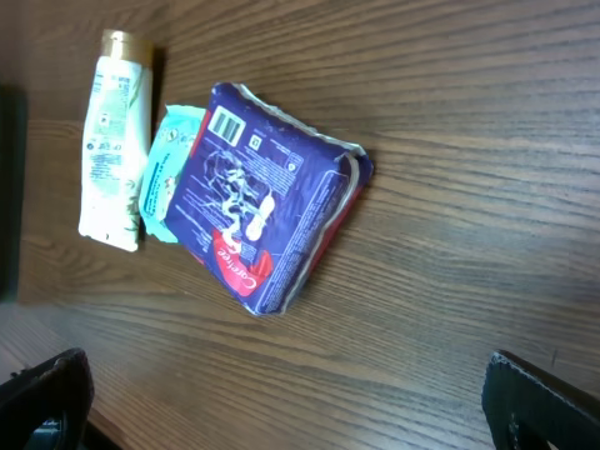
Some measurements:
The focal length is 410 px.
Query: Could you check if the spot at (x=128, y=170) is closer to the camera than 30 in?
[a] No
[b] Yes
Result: b
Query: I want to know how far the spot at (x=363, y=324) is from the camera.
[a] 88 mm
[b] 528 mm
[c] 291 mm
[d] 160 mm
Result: c
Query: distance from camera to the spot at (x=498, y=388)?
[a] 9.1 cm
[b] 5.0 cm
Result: a
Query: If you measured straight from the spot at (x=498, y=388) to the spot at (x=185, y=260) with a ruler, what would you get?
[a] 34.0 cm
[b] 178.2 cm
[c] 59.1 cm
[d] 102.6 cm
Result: a
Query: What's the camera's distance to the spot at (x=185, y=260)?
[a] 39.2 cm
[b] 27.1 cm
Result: a
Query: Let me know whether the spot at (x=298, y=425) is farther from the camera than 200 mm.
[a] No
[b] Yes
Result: b
